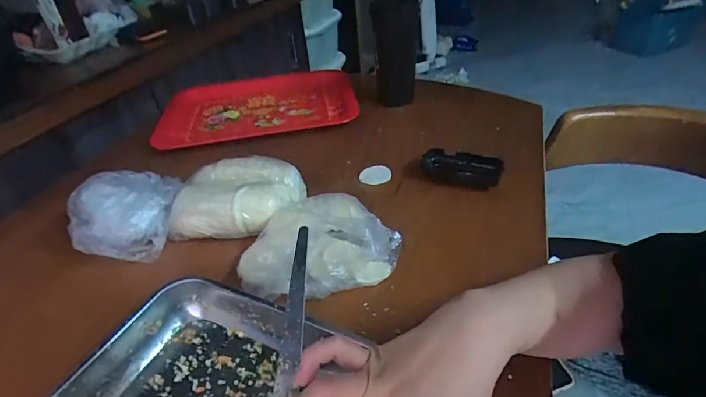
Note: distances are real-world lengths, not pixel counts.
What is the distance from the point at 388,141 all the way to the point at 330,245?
1.288ft

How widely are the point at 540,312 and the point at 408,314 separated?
0.480 feet

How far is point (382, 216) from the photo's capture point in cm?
61.0

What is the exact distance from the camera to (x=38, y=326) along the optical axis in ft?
2.360

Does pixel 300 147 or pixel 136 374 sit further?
pixel 300 147

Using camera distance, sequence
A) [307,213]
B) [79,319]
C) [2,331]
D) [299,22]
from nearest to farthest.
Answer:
[307,213] → [2,331] → [79,319] → [299,22]

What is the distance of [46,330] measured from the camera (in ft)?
2.384

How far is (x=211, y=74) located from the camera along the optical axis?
114.1cm

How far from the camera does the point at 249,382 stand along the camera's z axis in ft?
1.206

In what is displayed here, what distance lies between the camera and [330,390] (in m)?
0.246

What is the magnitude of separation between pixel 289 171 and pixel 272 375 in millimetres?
268

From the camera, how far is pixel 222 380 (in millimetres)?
371

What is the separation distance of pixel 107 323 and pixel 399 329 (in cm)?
64.6

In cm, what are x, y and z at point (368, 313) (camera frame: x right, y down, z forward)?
(1.6, 11.8, 42.1)

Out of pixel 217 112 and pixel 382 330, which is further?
pixel 217 112

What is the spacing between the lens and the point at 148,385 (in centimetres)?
37.3

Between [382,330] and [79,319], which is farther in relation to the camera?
[79,319]

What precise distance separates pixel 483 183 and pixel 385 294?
23.6 centimetres

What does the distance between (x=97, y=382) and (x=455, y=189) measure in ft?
1.521

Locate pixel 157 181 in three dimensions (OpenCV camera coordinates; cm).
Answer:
(-26.1, -2.3, 54.9)

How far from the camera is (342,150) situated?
0.826 metres

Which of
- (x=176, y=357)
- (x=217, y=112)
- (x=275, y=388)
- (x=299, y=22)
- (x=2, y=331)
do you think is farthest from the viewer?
(x=299, y=22)

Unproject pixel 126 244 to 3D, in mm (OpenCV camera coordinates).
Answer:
(-272, 55, 492)
